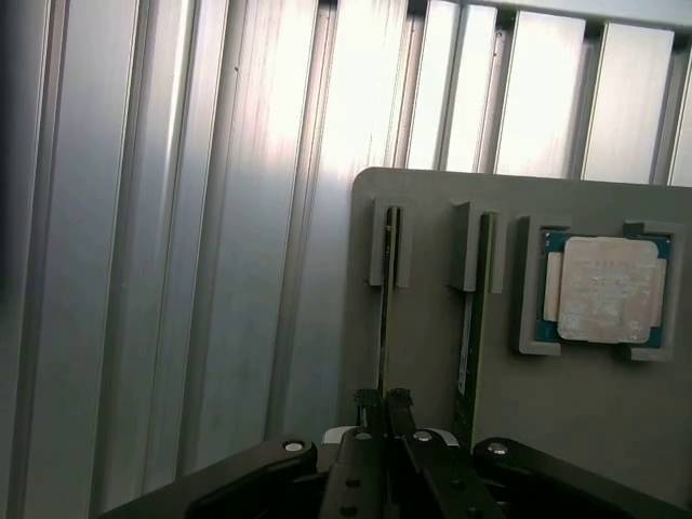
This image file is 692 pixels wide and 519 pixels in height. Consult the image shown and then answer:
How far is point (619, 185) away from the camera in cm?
18.5

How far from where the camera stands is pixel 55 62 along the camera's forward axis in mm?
191

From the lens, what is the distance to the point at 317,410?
0.195 metres

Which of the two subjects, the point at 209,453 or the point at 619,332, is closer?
the point at 619,332

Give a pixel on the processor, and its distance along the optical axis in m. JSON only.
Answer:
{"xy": [606, 289], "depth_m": 0.173}

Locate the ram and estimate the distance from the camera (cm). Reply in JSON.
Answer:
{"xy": [386, 303], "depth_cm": 16.7}

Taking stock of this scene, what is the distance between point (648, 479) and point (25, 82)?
33.4cm

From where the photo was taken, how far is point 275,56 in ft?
0.624

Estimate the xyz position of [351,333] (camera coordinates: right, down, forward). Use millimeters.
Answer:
(3, 31, 191)

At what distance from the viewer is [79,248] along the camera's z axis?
0.639 ft

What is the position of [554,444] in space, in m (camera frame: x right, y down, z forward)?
(0.094, 0.081, 0.190)

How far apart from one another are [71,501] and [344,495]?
0.191 meters

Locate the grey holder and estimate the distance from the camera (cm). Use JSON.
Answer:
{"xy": [426, 325], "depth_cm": 18.8}

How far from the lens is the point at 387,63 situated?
0.622 feet

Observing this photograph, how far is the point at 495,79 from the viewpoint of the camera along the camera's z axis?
190mm

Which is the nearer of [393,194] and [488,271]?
[488,271]

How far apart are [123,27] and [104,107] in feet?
0.121

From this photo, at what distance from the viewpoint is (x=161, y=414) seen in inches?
7.79

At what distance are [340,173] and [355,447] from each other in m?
0.124
